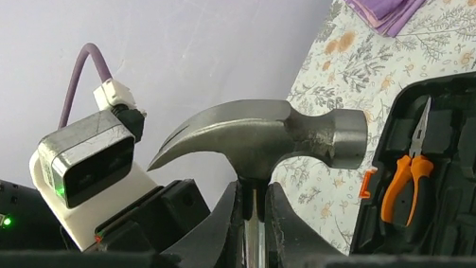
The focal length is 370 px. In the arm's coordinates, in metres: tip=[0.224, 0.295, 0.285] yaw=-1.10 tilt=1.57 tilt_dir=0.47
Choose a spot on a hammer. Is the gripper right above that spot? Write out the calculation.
Hammer: at (258, 134)
Going straight down, the gripper lands at: (255, 191)
Error right in the picture ≈ 0.026 m
Error up in the picture ≈ 0.003 m
Picture right, in the arm's axes = (cos(yaw), sin(yaw)) = (cos(-1.10), sin(-1.10)) = (0.454, -0.891)
Picture up, in the arm's axes = (-sin(yaw), cos(yaw)) = (0.891, 0.454)
Move = error right × picture right + error up × picture up = 0.026 × (0.454, -0.891) + 0.003 × (0.891, 0.454) = (0.014, -0.022) m
Target = tip + move = (0.224, 0.295) + (0.014, -0.022) = (0.238, 0.273) m
Distance to move = √(0.014² + (-0.022)²) = 0.026 m
Lined up (within 0.02 m)? 0.026 ≥ 0.02, so no
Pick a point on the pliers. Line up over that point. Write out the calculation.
Pliers: at (414, 167)
Going straight down, the gripper lands at: (255, 191)
Error right in the picture ≈ -0.068 m (as if seen from straight overhead; perspective puts the point's pixel right of the landing spot)
Error up in the picture ≈ 0.153 m
Picture right, in the arm's axes = (cos(yaw), sin(yaw)) = (cos(-1.10), sin(-1.10)) = (0.454, -0.891)
Picture up, in the arm's axes = (-sin(yaw), cos(yaw)) = (0.891, 0.454)
Move = error right × picture right + error up × picture up = -0.068 × (0.454, -0.891) + 0.153 × (0.891, 0.454) = (0.105, 0.130) m
Target = tip + move = (0.224, 0.295) + (0.105, 0.130) = (0.329, 0.425) m
Distance to move = √(0.105² + 0.130²) = 0.167 m
Lined up already (within 0.02 m)? 0.167 ≥ 0.02, so no
